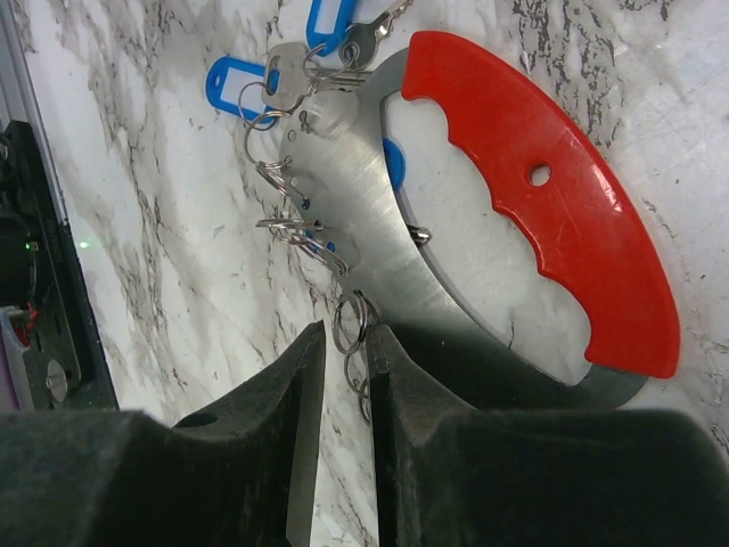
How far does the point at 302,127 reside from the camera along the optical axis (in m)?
0.169

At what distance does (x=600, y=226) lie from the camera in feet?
0.368

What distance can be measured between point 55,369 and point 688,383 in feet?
1.198

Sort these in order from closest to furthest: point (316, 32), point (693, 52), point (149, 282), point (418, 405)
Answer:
1. point (418, 405)
2. point (693, 52)
3. point (316, 32)
4. point (149, 282)

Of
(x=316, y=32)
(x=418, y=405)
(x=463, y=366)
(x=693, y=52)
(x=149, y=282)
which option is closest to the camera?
(x=418, y=405)

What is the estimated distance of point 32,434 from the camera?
0.033 m

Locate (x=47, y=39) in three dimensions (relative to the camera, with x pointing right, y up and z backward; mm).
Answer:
(-212, 157, -294)

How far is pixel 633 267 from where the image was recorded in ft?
0.357

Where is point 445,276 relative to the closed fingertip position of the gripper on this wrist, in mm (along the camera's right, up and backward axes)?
(32, 18, 6)

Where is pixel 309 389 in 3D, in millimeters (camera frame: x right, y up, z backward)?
(-12, -25, -97)

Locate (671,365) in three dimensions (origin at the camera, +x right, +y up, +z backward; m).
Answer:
(0.073, -0.022, -0.106)

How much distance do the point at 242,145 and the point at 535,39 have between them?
124 mm

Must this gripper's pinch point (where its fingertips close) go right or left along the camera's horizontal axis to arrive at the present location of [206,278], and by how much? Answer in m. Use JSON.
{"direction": "left", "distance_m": 0.070}

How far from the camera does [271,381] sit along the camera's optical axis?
9.4 centimetres

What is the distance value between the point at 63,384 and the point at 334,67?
290mm

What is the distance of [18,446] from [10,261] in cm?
33.6

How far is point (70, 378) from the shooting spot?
30.5cm

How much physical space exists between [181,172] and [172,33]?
67mm

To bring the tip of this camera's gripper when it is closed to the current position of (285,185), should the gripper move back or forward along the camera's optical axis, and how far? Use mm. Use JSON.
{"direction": "forward", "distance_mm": 30}

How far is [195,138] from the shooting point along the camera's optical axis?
0.212 m

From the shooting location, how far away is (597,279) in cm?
11.4

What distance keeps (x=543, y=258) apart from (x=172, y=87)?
7.66 inches

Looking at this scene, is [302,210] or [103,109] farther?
[103,109]

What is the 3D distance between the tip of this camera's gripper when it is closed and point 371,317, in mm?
13

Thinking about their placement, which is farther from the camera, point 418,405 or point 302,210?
point 302,210

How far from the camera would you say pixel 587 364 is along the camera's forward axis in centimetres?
12.2

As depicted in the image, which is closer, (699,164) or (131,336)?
(699,164)
